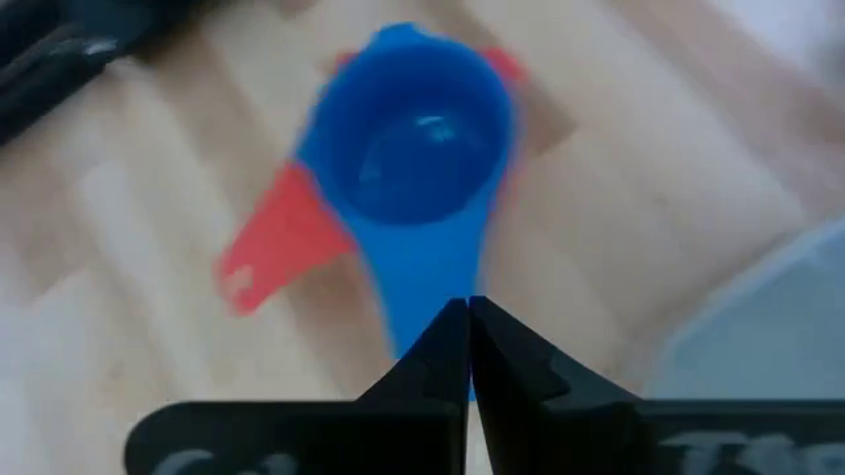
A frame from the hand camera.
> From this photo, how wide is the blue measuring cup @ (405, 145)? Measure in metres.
0.070 metres
